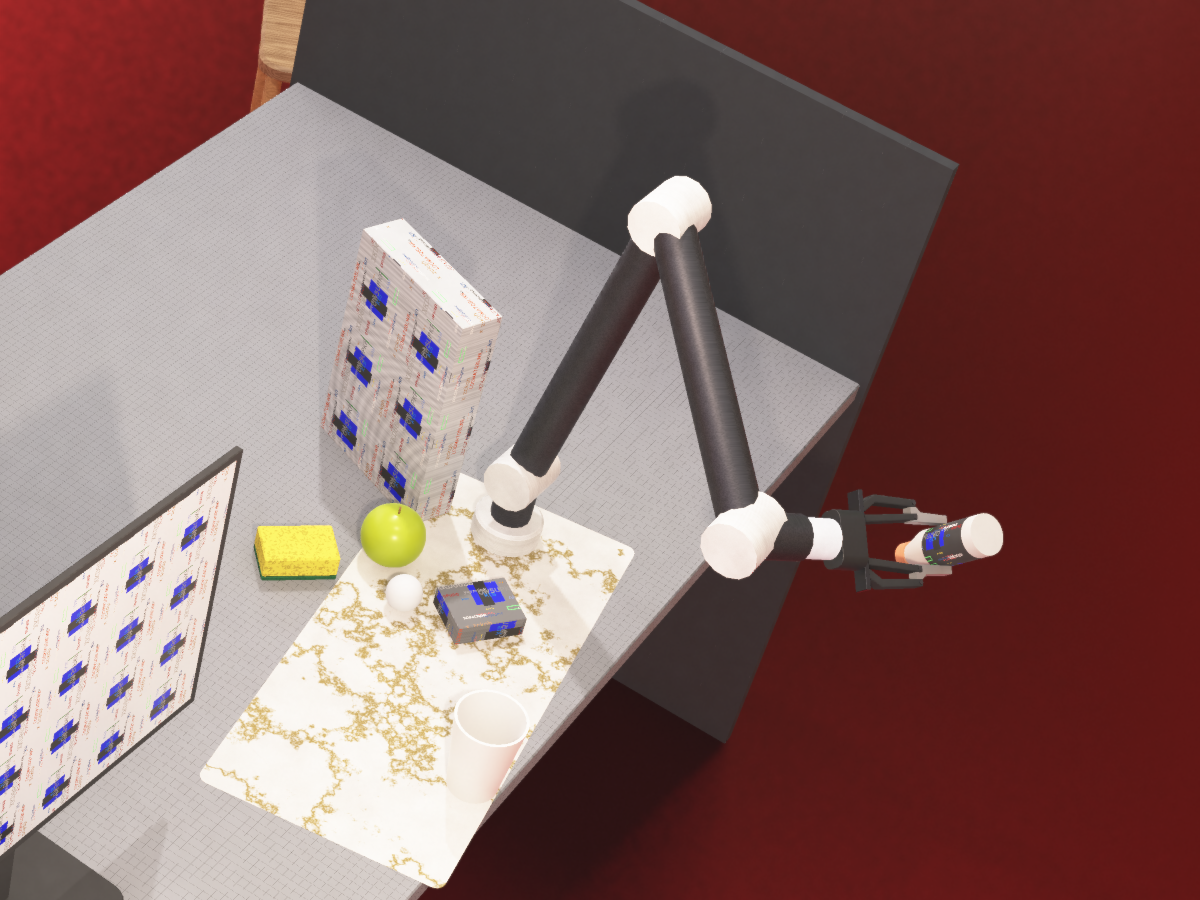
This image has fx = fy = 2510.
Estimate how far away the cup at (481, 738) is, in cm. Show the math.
True span ~ 12.1 cm
Opposite edges: (454, 794), (504, 693)
Apparent span = sqrt((504 - 454)**2 + (794 - 693)**2) = 113 px
Distance = focal length * true span / apparent span = 2510 * 12.1 / 113 = 268.8 cm
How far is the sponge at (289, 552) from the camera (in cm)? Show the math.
True span ~ 9.5 cm
Opposite edges: (255, 553), (338, 552)
Apparent span = sqrt((338 - 255)**2 + (553 - 552)**2) = 83 px
Distance = focal length * true span / apparent span = 2510 * 9.5 / 83 = 287.3 cm
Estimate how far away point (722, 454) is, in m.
2.559
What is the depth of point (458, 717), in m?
2.676
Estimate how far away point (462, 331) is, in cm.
281.8
